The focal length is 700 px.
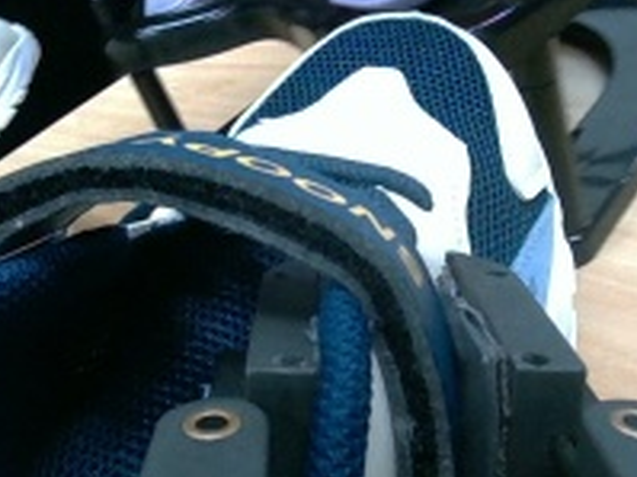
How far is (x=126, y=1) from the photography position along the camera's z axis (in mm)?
387

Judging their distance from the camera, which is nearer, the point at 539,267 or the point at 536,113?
the point at 539,267

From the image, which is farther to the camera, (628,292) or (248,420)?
(628,292)

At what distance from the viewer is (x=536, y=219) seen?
148mm

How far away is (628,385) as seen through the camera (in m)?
0.217

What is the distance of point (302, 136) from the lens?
0.142 metres

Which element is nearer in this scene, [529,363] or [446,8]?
[529,363]

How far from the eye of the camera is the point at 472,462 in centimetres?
8.0

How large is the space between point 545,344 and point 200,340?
5.6cm

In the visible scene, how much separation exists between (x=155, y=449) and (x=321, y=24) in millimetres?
221

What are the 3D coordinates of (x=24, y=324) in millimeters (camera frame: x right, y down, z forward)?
(-39, 11, 91)

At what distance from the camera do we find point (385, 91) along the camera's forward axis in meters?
0.153

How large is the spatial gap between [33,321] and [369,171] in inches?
2.26

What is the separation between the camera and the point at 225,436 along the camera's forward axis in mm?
65

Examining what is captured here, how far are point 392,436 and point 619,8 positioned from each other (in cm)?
38.4

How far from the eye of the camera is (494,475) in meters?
0.075

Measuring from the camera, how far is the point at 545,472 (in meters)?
0.074

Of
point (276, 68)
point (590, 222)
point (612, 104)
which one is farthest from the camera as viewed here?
point (276, 68)

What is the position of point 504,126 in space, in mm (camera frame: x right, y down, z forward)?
(38, -23, 144)

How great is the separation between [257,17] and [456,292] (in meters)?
0.239

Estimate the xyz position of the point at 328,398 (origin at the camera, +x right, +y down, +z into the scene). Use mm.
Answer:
(1, 17, 73)

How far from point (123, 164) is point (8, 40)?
0.343m

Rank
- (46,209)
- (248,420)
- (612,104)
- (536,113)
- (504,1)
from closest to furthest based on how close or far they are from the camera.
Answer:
(248,420) → (46,209) → (504,1) → (536,113) → (612,104)
